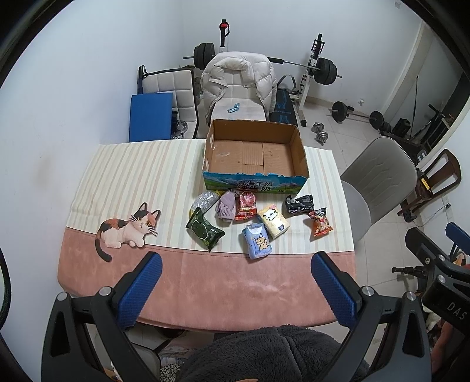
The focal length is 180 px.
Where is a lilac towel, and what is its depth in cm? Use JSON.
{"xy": [226, 206], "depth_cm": 55.7}
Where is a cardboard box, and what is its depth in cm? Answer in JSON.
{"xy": [257, 155], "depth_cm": 69.1}
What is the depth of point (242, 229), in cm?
56.2
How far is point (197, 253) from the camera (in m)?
0.52
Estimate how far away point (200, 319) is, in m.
0.43
